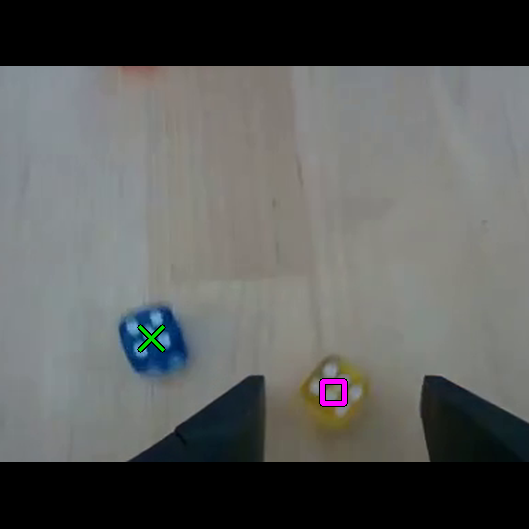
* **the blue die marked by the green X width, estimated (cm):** 1.5
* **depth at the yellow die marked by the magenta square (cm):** 11.3
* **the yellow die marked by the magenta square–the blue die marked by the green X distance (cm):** 4.8
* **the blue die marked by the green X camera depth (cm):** 11.2
